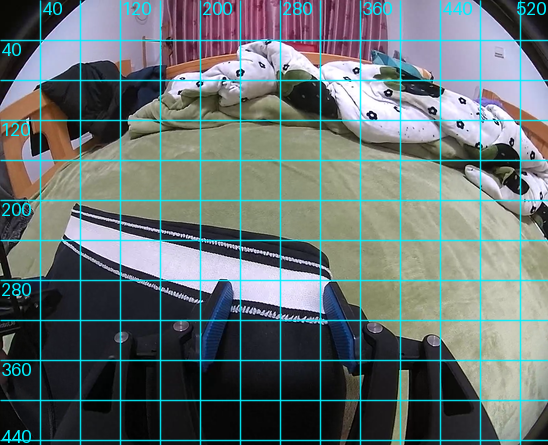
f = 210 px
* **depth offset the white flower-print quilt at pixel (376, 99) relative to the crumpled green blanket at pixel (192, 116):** -4 in.
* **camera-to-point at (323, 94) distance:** 18 in.
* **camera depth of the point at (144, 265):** 5 in.
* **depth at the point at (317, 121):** 20 in.
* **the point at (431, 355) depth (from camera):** 2 in.
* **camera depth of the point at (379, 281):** 7 in.
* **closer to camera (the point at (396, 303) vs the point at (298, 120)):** The point at (396, 303).
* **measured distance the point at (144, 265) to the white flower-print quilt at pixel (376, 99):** 23 in.
